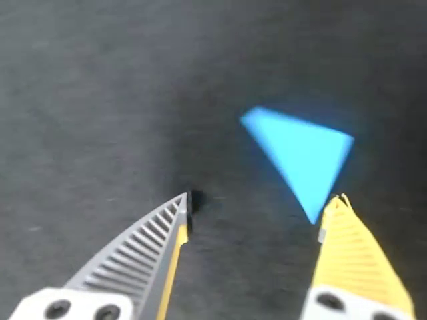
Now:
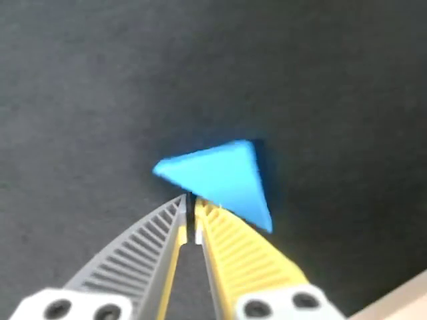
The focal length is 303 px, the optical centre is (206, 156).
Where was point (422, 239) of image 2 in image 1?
out of view
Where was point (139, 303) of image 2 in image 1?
on the gripper
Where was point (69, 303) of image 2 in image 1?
on the gripper
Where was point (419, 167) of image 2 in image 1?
out of view
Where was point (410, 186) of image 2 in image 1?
out of view
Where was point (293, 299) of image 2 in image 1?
on the gripper
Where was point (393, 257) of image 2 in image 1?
out of view
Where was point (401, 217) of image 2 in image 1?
out of view
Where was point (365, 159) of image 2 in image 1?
out of view
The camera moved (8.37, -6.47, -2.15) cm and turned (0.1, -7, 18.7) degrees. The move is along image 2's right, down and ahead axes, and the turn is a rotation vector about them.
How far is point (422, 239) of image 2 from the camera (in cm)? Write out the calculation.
In image 1: out of view, so can't triangulate
Depth by eye ≈ 11.8 cm
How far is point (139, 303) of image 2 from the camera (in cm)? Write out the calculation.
In image 1: it moves with the camera, so can't triangulate
Depth by eye ≈ 7.5 cm
